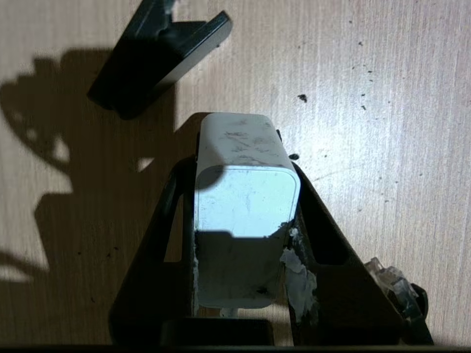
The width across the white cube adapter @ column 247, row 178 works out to 1.2 inches.
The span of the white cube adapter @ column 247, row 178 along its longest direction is 2.7 inches.
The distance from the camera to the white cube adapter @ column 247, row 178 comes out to 3.5 inches.
